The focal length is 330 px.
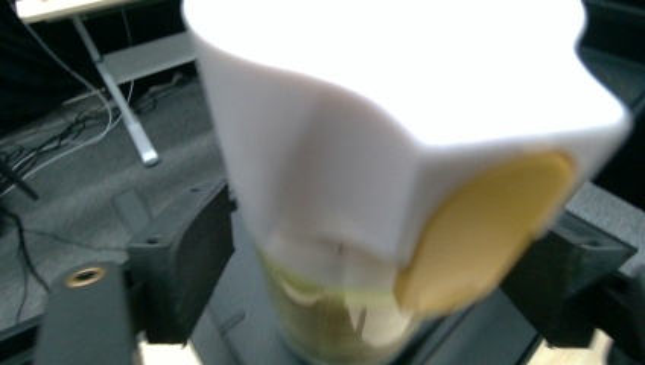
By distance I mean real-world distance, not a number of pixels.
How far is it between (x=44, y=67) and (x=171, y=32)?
610mm

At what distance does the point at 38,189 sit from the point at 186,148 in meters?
0.654

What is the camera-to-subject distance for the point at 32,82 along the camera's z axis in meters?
1.585

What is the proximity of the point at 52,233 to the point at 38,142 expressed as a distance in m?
0.685

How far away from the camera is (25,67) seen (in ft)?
5.016

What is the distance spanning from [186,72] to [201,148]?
2.462 ft

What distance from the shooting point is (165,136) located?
1712mm

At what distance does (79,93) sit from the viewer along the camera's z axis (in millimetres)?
1751

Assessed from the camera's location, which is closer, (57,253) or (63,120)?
(57,253)

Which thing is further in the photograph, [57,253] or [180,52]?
[180,52]

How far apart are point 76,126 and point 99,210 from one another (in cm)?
69.5

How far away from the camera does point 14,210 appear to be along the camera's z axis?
139.1cm

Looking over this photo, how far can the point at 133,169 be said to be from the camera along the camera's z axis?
154.7cm

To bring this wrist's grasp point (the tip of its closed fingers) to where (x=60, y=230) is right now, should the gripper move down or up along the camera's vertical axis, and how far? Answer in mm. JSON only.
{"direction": "down", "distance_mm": 184}

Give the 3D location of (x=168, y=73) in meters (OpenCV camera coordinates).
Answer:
(-0.951, -0.671, 2.020)

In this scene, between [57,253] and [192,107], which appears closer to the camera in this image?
[57,253]

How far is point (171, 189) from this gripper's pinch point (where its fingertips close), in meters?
1.511

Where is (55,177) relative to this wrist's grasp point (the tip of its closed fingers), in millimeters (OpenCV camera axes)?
(-1250, -34, 1406)

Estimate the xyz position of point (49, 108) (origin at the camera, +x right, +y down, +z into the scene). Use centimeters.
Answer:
(-142.4, -38.6, 170.5)

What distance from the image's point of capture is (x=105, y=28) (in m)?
1.475

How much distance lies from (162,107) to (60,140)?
0.525 m

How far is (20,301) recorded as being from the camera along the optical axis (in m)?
1.132

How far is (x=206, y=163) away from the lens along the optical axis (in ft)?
5.153

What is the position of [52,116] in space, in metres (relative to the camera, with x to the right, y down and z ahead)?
(-1.446, -0.356, 1.752)
